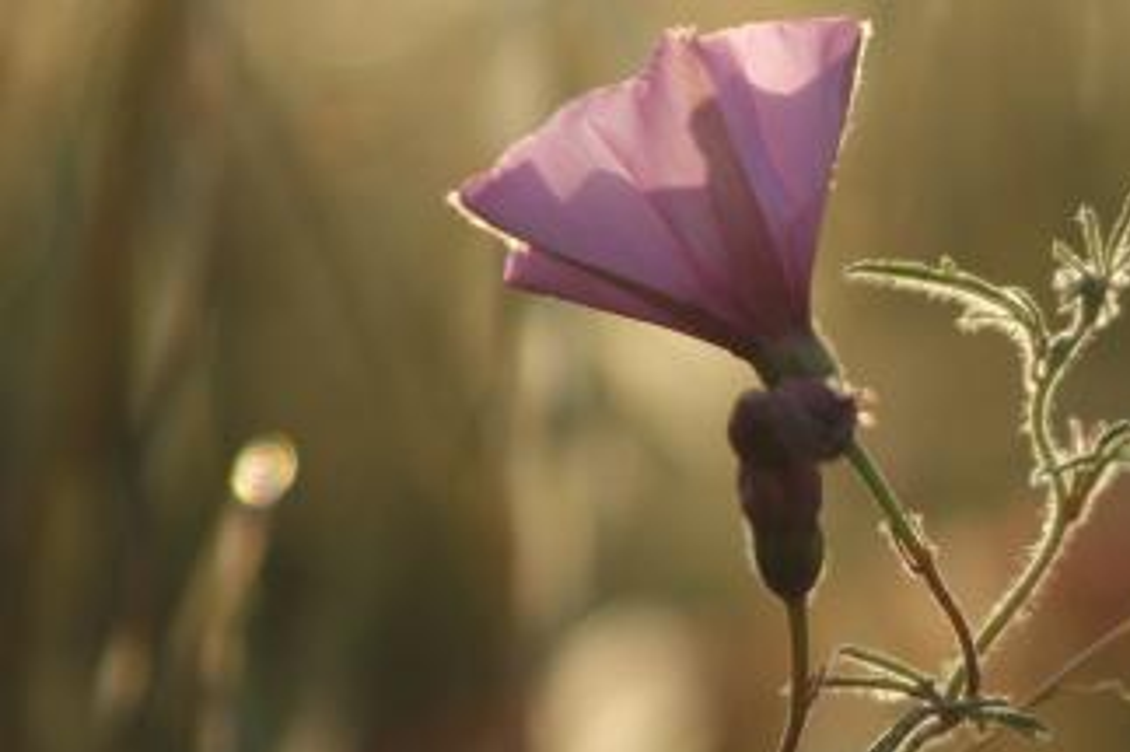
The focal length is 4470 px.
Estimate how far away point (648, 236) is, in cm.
27.2
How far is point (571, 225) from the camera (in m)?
0.269
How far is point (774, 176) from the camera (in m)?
0.275
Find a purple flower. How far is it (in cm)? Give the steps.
Pixel: (687, 190)
Opposite edges: (505, 281), (851, 99)
Span in the image = √((851 − 505)² + (281 − 99)²) = 391 px
Actual span ≈ 2.4 cm
Depth = focal length × actual span / span in the image = 4470 × 2.4 / 391 = 27.4 cm
